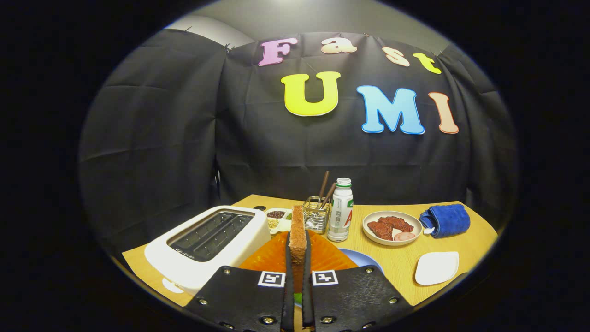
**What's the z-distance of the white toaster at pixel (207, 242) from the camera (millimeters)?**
160 mm

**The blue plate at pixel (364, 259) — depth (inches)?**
9.9 in

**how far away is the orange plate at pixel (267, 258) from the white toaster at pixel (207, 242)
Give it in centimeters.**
13.6 cm

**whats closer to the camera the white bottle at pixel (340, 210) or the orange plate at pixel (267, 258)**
the orange plate

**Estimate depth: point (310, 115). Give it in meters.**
0.685 m

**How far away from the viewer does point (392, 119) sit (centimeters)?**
59.5 cm

